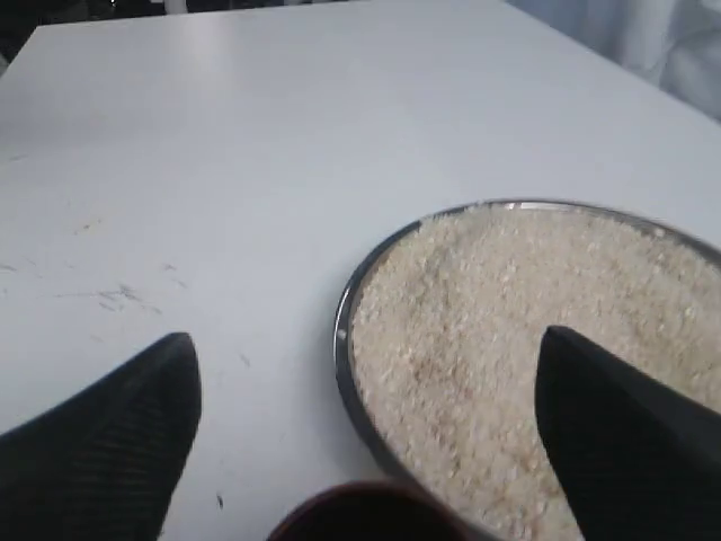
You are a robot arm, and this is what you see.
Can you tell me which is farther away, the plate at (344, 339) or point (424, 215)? Point (424, 215)
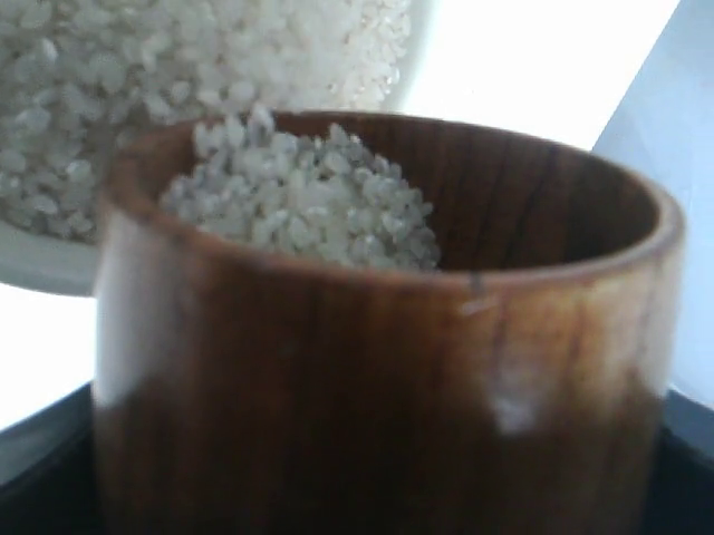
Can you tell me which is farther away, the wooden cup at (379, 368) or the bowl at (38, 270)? The bowl
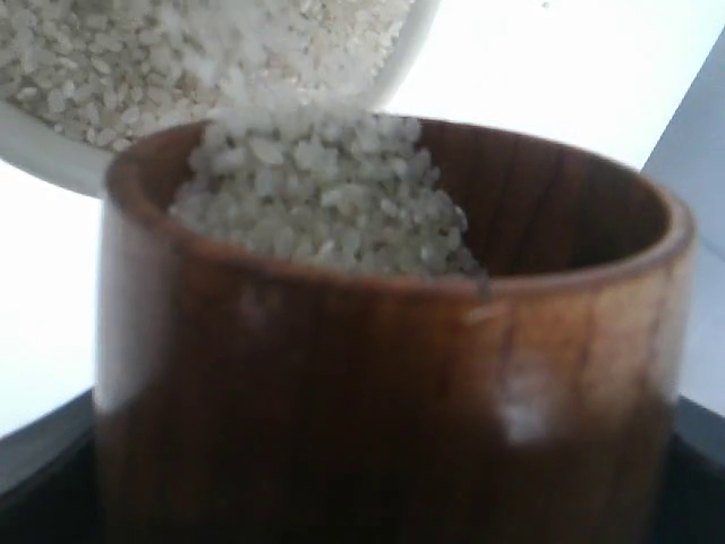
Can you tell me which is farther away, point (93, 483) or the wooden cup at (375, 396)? Point (93, 483)
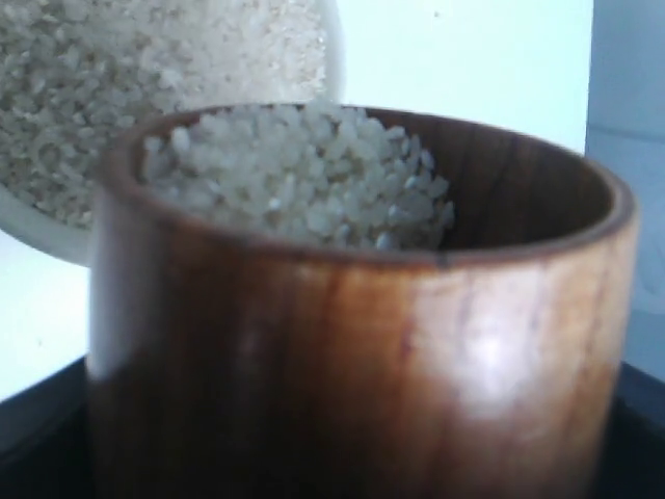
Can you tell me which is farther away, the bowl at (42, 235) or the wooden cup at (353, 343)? The bowl
